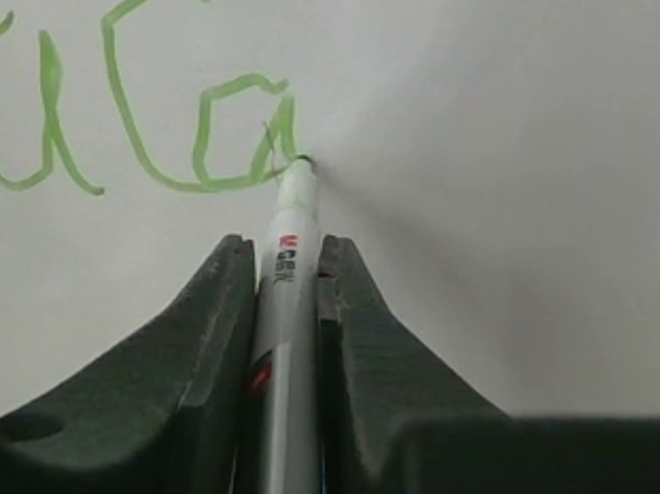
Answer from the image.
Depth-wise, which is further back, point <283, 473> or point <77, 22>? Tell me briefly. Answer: Of point <283, 473> and point <77, 22>, the one with the larger depth is point <77, 22>.
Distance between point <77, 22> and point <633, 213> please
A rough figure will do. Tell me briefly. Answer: The segment joining point <77, 22> and point <633, 213> has a length of 124 mm.
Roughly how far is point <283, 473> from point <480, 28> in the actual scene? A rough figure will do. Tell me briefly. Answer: Going straight from point <283, 473> to point <480, 28> covers 103 mm.
